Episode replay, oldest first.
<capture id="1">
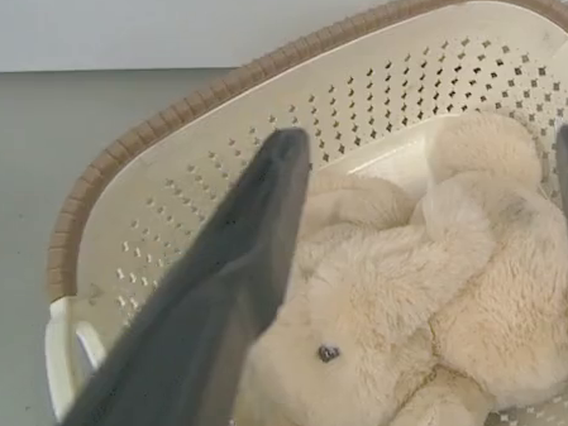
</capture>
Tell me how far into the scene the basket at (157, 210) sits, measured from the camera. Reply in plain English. Its depth is about 367 millimeters.
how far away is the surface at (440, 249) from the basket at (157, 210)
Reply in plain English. Estimated: 157 millimeters.
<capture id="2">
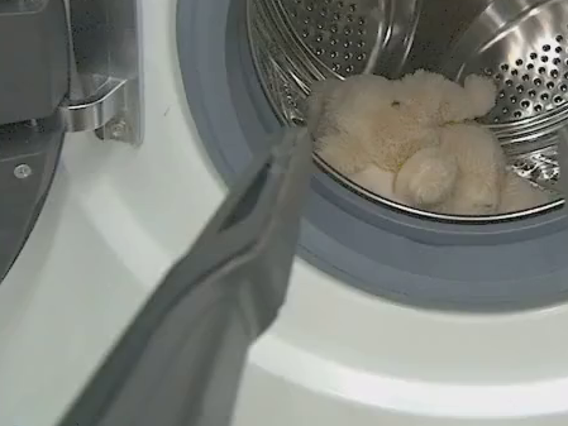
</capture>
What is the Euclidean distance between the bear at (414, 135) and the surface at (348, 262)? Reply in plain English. About 165 millimeters apart.
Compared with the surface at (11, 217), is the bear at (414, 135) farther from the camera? yep
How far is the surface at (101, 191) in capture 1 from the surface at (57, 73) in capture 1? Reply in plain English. roughly 219 millimeters
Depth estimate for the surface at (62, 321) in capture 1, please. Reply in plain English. It's roughly 300 millimeters from the lens.
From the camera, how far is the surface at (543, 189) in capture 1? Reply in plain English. Around 400 millimeters.
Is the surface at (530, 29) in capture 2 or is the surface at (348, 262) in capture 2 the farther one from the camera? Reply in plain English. The surface at (530, 29) in capture 2, I'd say.
